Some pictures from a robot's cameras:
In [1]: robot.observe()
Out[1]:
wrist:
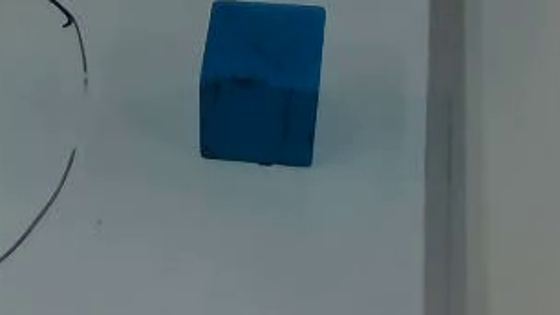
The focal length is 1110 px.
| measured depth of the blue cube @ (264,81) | 44.2 cm. |
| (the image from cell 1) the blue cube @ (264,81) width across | 4.7 cm. |
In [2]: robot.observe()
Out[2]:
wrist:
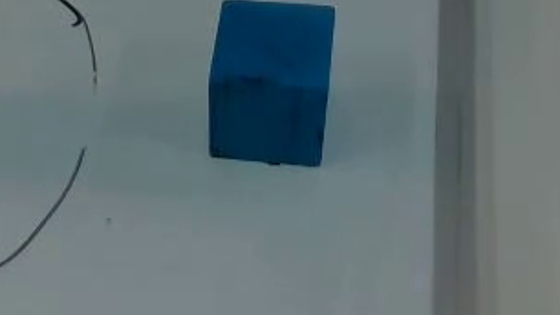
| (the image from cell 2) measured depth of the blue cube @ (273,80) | 44.3 cm. |
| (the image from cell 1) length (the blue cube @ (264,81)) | 6.9 cm. |
